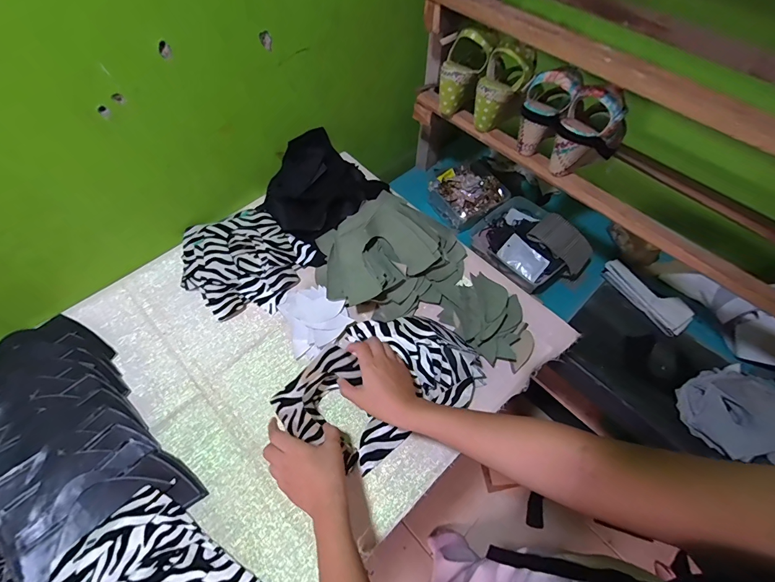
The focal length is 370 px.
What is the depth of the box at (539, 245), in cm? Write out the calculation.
Opposite edges: (488, 213), (577, 279)
Physical size ≈ 24.3 cm
Size in the image = √((577 − 488)² + (279 − 213)²) = 111 px
Distance from the camera = focal length × physical size / size in the image = 370 × 24.3 / 111 = 81.0 cm
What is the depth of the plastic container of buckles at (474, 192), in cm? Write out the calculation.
Opposite edges: (437, 212), (491, 173)
Physical size ≈ 16.5 cm
Size in the image = √((491 − 437)² + (212 − 173)²) = 67 px
Distance from the camera = focal length × physical size / size in the image = 370 × 16.5 / 67 = 91.1 cm
